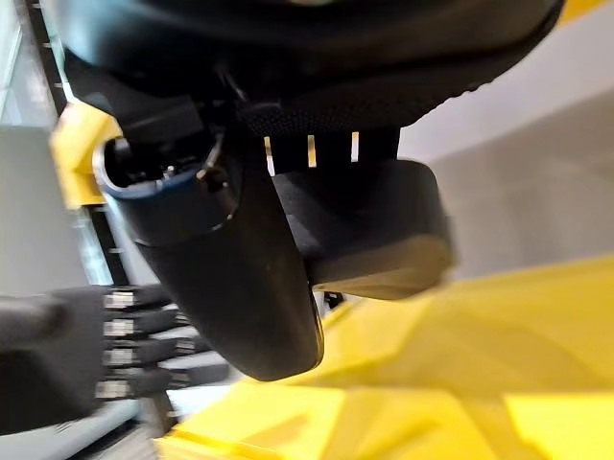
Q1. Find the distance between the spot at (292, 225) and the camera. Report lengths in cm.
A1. 9

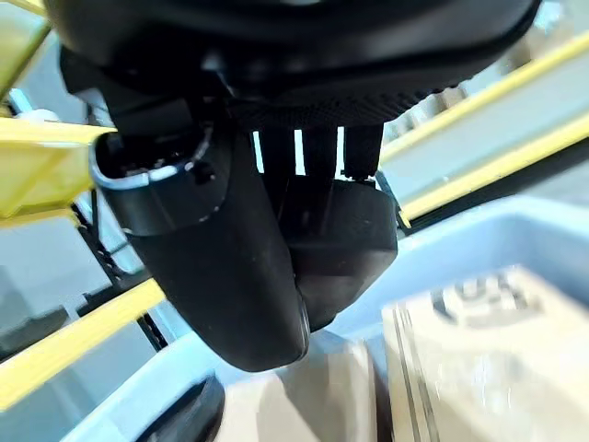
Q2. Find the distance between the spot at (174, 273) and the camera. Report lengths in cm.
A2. 7

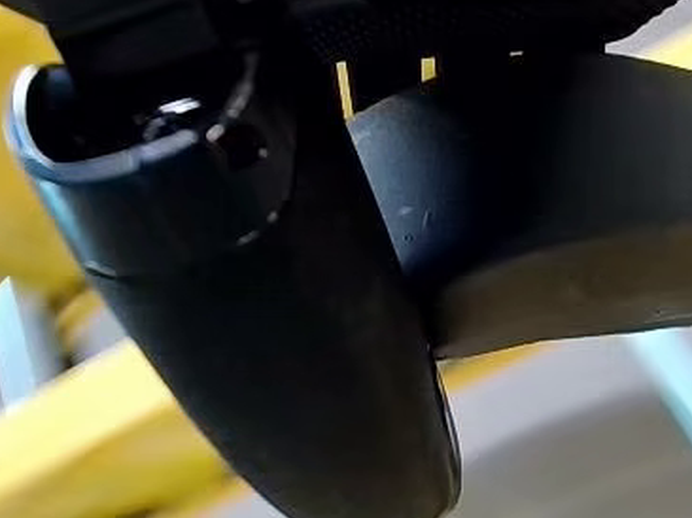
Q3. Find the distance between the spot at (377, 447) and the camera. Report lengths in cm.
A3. 8

